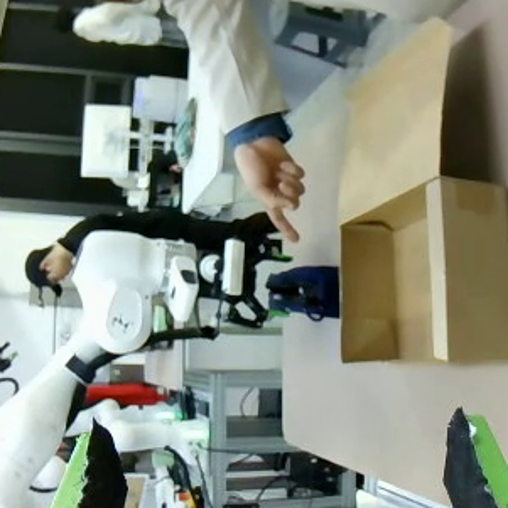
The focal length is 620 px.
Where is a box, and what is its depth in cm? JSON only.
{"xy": [458, 318], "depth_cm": 56.6}
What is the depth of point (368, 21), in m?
2.788
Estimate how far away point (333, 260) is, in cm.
103.3
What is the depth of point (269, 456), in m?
2.956
